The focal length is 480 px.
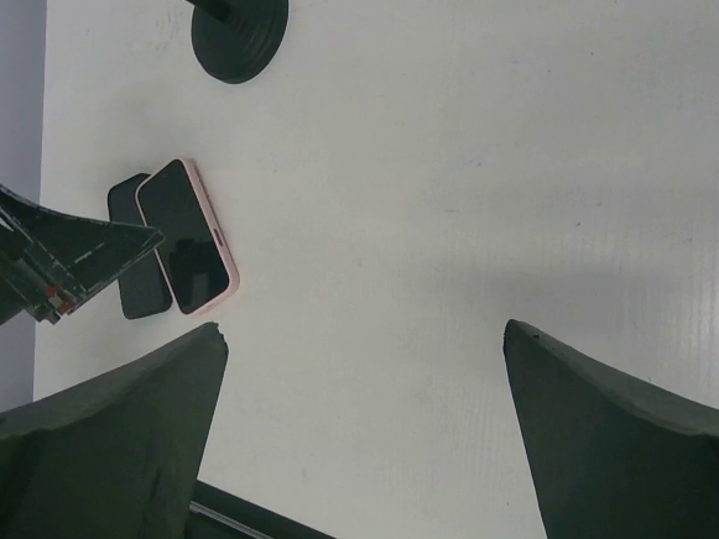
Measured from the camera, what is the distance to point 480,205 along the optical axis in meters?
0.329

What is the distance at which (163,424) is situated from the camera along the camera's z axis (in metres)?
0.106

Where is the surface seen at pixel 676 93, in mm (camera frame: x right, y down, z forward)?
(180, -100, 269)

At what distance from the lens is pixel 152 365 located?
4.17 inches

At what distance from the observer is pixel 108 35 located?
0.574 meters

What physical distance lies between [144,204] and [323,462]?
32.3 centimetres

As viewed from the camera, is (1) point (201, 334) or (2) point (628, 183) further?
(2) point (628, 183)

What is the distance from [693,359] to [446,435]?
0.530 ft

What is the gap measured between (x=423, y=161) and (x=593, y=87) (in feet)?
0.388

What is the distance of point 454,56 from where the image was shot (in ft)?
1.118

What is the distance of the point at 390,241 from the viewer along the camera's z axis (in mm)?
367

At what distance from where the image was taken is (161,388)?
10.5 cm

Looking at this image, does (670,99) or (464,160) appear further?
(464,160)

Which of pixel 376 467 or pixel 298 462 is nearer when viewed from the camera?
pixel 376 467

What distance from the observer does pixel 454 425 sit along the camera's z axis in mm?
336

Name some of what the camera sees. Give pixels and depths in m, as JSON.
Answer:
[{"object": "pink phone", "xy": [188, 235], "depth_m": 0.472}]

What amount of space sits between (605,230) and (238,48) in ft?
1.133

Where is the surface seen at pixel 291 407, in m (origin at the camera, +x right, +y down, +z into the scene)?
(-0.059, 0.119, 0.416)
